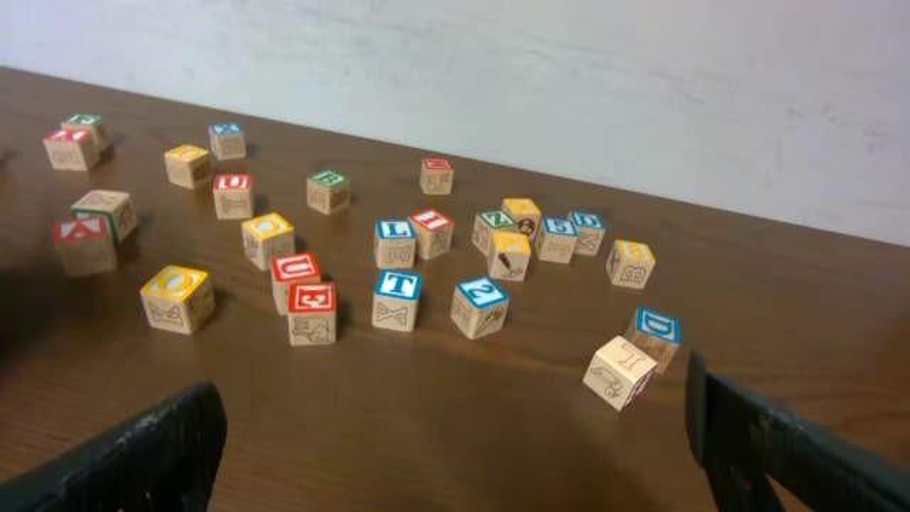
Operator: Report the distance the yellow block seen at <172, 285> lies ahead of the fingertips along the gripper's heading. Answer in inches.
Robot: 7.2 in
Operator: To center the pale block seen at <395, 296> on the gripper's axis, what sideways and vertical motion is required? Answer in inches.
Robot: left: 1.5 in; down: 3.3 in
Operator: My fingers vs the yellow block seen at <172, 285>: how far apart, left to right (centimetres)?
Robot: left: 17.7 cm
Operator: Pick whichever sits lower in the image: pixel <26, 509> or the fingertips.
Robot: pixel <26, 509>
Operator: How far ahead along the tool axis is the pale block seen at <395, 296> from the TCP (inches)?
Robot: 7.8 in
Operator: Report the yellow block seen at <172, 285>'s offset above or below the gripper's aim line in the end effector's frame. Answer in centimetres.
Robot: down: 6.7 cm
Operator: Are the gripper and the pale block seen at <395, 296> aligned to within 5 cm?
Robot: nope
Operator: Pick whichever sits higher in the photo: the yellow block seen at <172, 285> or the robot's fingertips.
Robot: the yellow block seen at <172, 285>
